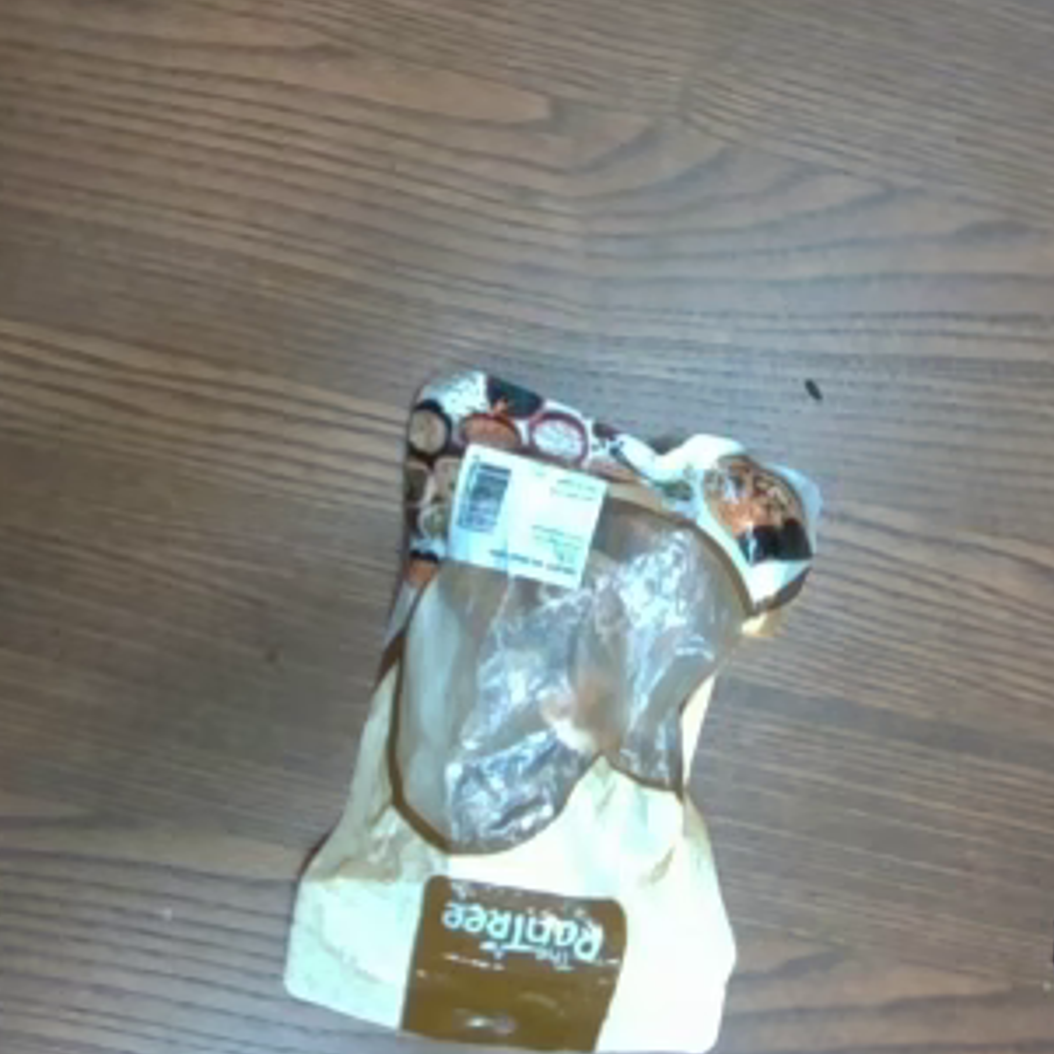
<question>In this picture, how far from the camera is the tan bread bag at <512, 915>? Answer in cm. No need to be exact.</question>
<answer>It's roughly 37 centimeters from the lens.</answer>
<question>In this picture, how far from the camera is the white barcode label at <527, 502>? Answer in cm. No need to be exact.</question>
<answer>It's roughly 38 centimeters from the lens.</answer>
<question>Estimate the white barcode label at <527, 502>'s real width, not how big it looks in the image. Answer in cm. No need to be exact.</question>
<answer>It measures about 5 centimeters.</answer>
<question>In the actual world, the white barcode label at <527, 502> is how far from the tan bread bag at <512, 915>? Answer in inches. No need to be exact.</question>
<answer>5 inches or so.</answer>
